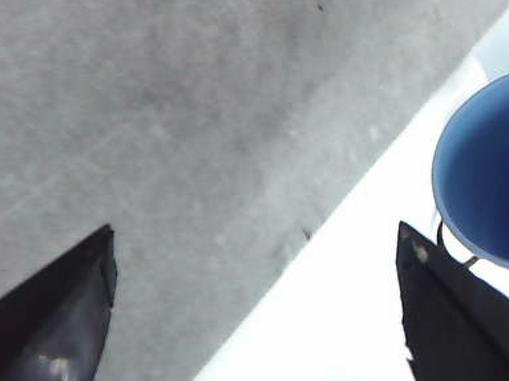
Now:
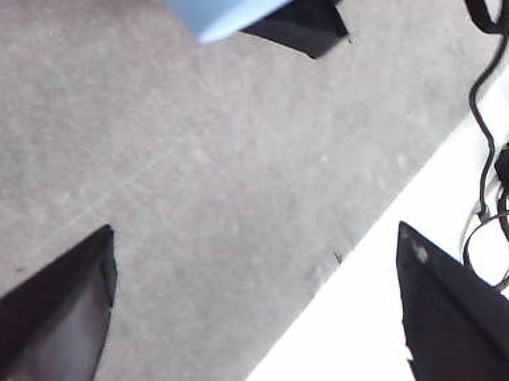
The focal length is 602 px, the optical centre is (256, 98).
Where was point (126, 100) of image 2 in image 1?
[76, 73]
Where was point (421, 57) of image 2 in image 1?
[396, 25]
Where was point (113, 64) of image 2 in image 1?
[61, 34]
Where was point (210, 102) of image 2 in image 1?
[170, 75]
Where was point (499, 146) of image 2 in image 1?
hidden
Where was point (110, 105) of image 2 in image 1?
[58, 79]
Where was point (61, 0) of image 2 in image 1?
out of view
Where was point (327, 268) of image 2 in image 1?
[295, 246]
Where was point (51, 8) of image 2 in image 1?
out of view
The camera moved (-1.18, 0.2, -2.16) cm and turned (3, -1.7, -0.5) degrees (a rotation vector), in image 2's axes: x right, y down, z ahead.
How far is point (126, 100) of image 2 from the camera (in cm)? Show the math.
Same point in image 1: (76, 73)
Lens distortion: small
Without the rotation = (76, 73) rotated by (-3, 1.7, 0.5) degrees = (96, 103)
Disparity in x = 96 - 126 = -30 px
Pixels from centre = 96 - 256 = -160 px
Depth = (focal length * move right - pixels from centre * move ahead) / disparity = (602 * (-1.18) - (-160) * (-2.16)) / (-30) = (-710.36 - 345.6) / (-30) = -1055.96 / (-30) = 35.2 cm
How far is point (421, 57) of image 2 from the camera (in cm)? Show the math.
Same point in image 1: (396, 25)
Lens distortion: small
Without the rotation = (396, 25) rotated by (-3, 1.7, 0.5) degrees = (415, 58)
Disparity in x = 415 - 421 = -6 px, too small to triangulate
Depth by eye: about 52.0 cm
